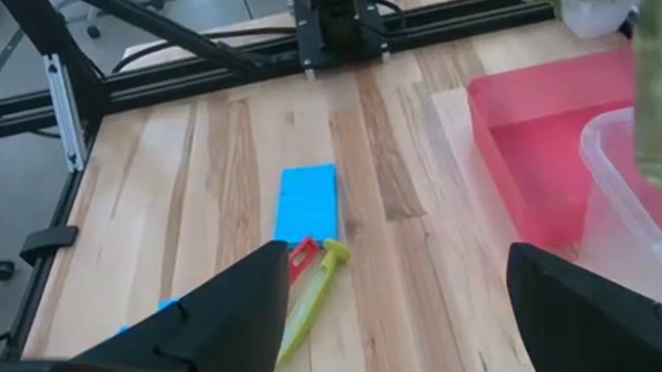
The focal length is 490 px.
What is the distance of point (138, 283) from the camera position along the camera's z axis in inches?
19.11

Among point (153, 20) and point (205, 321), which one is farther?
point (153, 20)

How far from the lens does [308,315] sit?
1.352 feet

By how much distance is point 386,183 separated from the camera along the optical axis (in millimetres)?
512

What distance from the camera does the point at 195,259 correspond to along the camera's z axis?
19.39 inches

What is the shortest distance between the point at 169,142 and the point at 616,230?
51.1 cm

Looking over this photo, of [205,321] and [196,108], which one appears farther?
[196,108]

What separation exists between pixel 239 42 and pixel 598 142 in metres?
0.553

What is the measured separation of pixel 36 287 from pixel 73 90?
270 mm

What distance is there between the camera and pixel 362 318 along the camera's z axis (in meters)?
0.416

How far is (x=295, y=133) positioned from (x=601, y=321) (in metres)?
0.535

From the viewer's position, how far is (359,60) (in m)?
0.651

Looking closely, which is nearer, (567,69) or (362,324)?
(362,324)

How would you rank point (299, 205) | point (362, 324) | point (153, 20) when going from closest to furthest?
point (362, 324)
point (299, 205)
point (153, 20)

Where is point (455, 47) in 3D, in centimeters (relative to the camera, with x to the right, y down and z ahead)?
(17.1, -19.1, 65.3)

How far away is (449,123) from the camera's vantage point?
21.86 inches

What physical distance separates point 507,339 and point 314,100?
37.6cm

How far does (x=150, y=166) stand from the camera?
1.966ft

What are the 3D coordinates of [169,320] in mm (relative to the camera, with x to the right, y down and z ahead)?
(-23, 19, 69)

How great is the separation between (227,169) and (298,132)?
0.096 m

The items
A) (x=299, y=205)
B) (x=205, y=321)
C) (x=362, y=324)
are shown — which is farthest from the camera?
(x=299, y=205)

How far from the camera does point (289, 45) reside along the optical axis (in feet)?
2.268

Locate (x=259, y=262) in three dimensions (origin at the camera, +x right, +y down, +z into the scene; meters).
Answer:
(-0.014, 0.015, 0.093)
